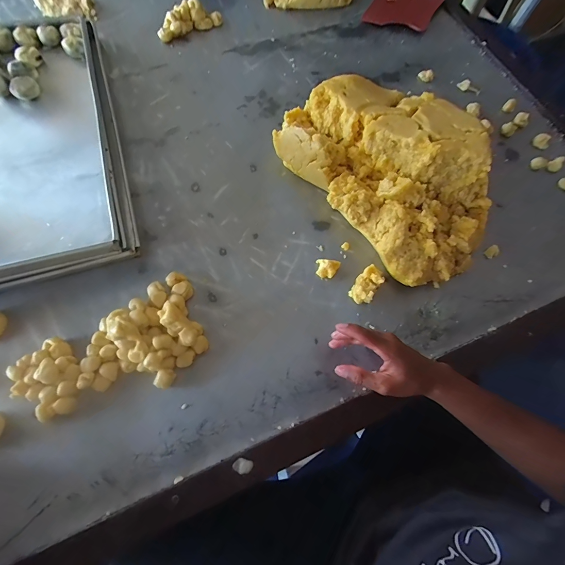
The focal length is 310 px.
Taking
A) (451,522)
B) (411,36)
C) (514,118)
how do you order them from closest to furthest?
1. (451,522)
2. (514,118)
3. (411,36)

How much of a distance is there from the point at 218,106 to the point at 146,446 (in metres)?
0.534

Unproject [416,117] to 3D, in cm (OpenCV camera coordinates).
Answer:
(18.4, -22.7, 43.3)

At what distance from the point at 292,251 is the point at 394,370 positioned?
0.712 ft

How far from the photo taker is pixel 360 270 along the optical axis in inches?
17.96

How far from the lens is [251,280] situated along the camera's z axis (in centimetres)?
45.2

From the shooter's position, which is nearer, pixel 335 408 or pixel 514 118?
pixel 335 408

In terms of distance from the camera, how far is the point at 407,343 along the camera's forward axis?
427mm

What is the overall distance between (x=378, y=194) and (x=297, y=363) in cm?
25.9

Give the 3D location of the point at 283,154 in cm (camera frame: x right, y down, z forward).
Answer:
(0.2, -20.2, 49.9)

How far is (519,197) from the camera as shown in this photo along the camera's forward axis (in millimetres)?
530

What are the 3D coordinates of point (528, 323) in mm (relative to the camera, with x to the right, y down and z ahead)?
(342, 58, 438)

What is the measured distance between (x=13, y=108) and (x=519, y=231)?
2.769 ft

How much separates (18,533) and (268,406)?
0.289m

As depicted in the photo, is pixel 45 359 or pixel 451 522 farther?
pixel 45 359

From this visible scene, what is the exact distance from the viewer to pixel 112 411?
1.252ft

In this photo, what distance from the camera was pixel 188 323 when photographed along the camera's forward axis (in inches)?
15.78

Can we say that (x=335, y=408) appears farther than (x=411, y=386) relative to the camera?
Yes

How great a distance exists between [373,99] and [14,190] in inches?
21.27

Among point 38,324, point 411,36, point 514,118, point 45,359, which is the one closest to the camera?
point 45,359

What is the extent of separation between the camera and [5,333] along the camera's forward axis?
409mm

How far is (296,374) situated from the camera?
40.4cm

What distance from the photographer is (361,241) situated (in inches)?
18.76
